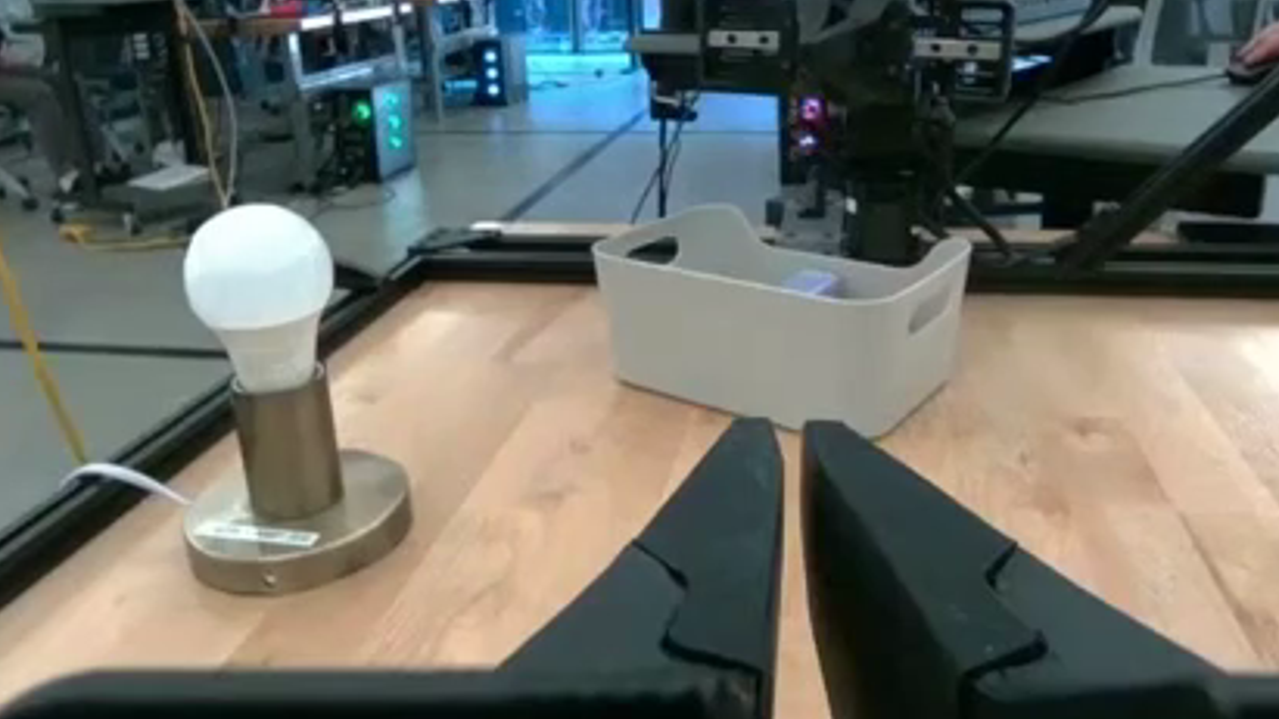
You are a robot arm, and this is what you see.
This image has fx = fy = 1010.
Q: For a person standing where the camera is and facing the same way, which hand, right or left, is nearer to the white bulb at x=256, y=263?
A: left
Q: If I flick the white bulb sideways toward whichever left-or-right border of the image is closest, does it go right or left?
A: left
